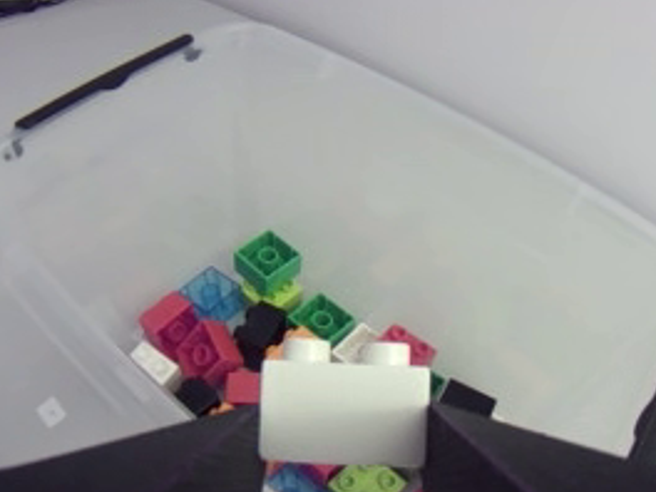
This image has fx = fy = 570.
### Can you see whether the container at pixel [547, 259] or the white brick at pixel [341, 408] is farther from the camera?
I think the container.

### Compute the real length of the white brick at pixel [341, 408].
I make the white brick at pixel [341, 408] about 3.0 cm.

